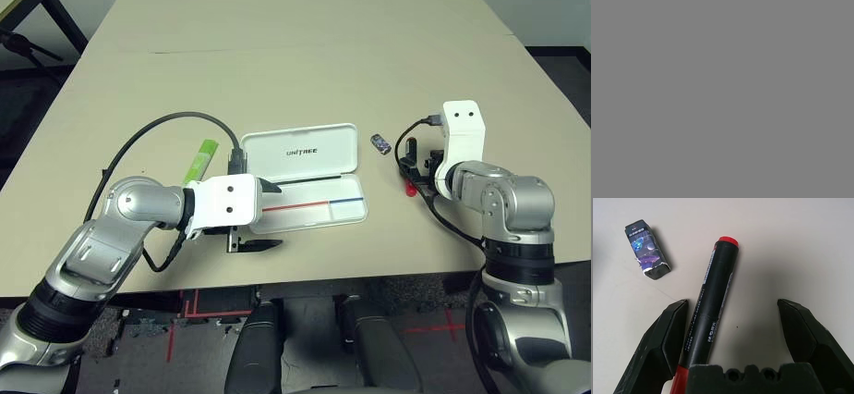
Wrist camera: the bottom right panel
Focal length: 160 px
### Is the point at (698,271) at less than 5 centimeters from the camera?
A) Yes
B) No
B) No

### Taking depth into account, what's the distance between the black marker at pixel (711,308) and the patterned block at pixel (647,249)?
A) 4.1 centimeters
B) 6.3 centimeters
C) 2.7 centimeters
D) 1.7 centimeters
B) 6.3 centimeters

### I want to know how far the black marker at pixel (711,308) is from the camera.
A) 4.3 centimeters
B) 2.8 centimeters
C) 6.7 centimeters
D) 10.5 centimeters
D) 10.5 centimeters

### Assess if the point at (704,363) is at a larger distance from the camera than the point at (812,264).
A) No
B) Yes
A) No

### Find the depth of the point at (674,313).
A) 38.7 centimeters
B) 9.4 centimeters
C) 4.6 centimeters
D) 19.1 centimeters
B) 9.4 centimeters

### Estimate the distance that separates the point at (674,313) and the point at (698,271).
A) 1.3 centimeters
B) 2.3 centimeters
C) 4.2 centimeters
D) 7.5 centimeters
C) 4.2 centimeters

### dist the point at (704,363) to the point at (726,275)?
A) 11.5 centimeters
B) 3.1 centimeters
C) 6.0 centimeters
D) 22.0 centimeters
C) 6.0 centimeters

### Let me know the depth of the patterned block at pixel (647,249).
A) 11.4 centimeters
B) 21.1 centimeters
A) 11.4 centimeters

